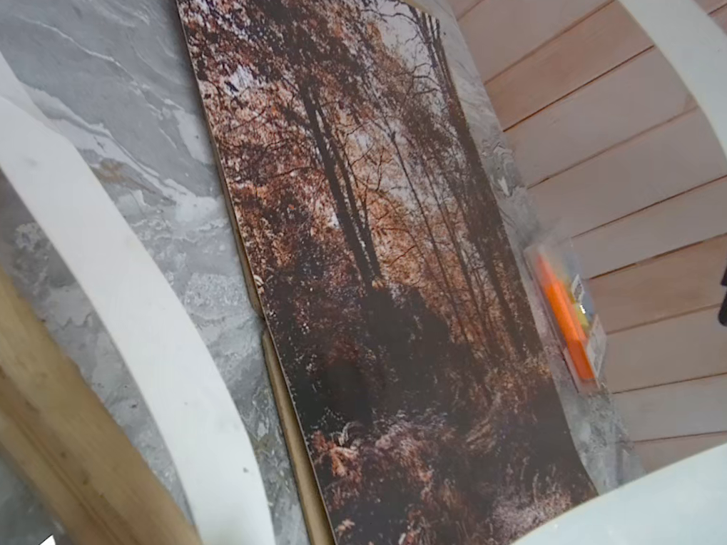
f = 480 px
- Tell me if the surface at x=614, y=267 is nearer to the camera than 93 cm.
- yes
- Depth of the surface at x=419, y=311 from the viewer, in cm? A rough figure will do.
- 28 cm
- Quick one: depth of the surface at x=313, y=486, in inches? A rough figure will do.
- 7 in
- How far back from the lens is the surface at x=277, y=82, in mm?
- 236 mm
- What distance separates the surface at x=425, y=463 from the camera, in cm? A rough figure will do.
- 24 cm
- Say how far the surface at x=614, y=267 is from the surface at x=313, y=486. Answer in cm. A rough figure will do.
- 54 cm
